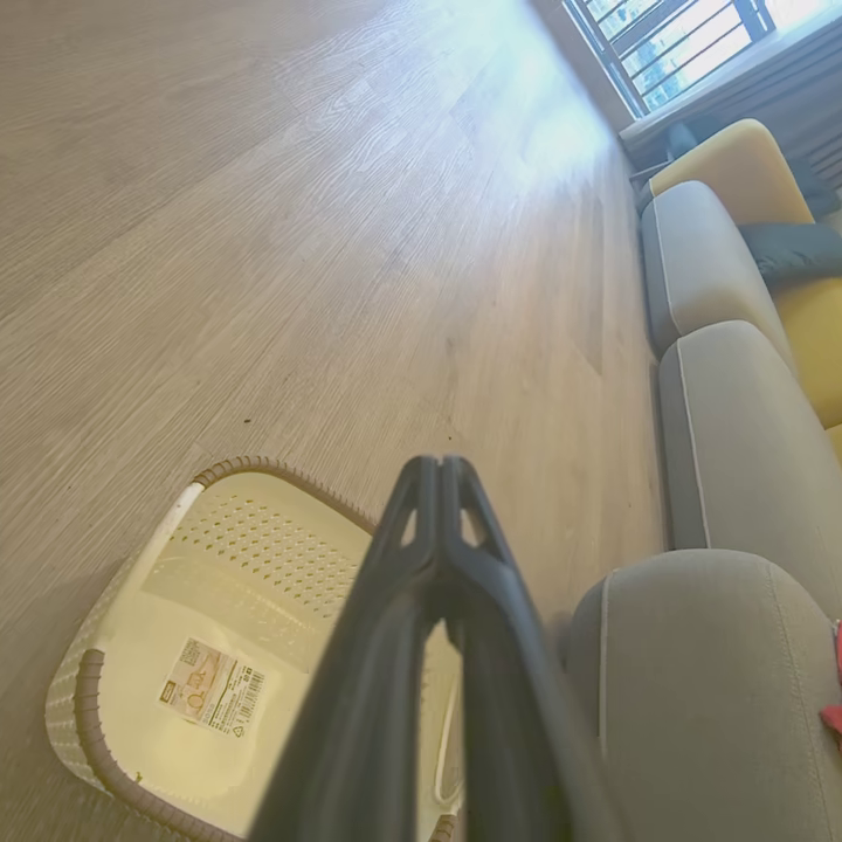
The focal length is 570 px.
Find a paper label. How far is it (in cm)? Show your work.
Pixel: (211, 691)
Opposite edges: (172, 669), (255, 708)
Size in the image = sqrt((255 - 172)**2 + (708 - 669)**2) = 92 px
True size ~ 8.0 cm
Distance = focal length * true size / size in the image = 570 * 8.0 / 92 = 49.6 cm
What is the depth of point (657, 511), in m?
1.454
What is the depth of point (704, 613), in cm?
70.5
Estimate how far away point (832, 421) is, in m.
2.077
